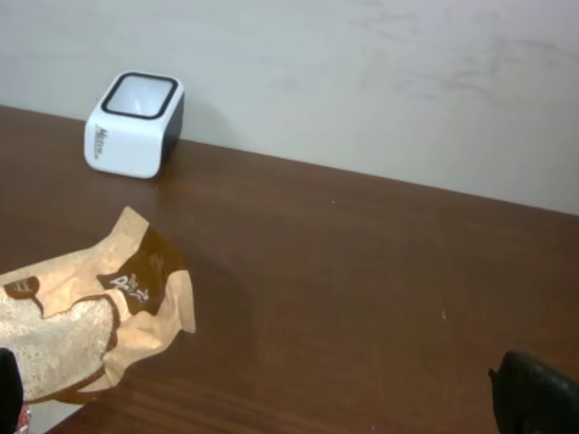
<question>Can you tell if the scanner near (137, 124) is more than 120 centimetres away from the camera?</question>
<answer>No</answer>
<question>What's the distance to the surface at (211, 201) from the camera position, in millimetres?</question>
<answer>502 millimetres</answer>
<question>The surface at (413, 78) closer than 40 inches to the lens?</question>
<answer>Yes</answer>
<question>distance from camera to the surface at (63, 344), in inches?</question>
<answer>11.1 inches</answer>
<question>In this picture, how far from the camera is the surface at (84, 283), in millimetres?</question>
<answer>338 millimetres</answer>
